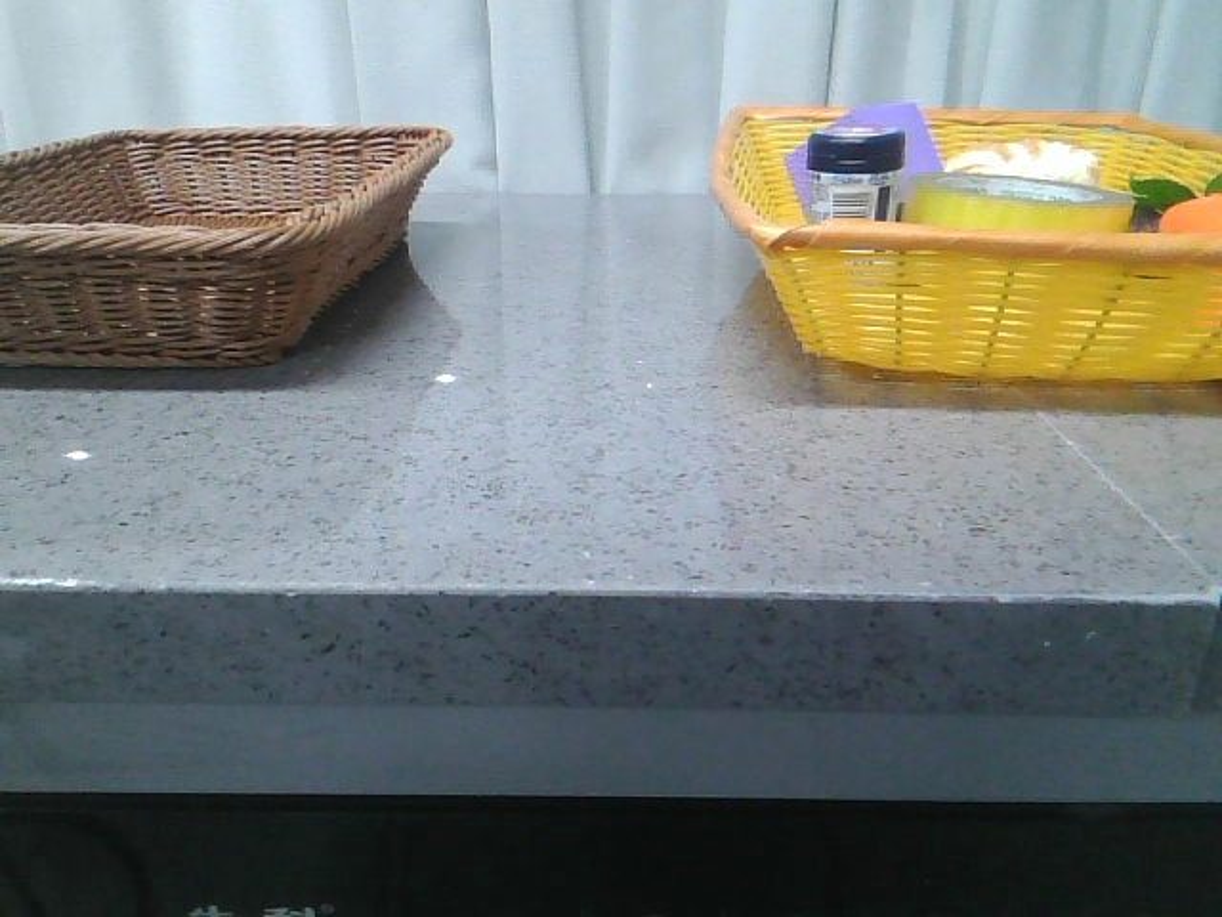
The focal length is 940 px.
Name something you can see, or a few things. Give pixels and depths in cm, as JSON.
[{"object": "white curtain", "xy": [522, 98], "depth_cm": 80.0}, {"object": "brown wicker basket", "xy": [323, 199], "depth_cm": 65.8}]
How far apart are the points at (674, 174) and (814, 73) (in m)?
0.14
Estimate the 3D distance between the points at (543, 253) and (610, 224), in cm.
6.6
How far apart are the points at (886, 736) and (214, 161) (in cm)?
59.6
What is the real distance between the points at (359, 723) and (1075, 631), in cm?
21.1
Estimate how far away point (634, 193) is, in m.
0.84
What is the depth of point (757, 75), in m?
0.79
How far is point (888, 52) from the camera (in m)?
0.80
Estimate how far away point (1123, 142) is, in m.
0.65
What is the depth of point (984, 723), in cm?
29.1
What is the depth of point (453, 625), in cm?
25.6
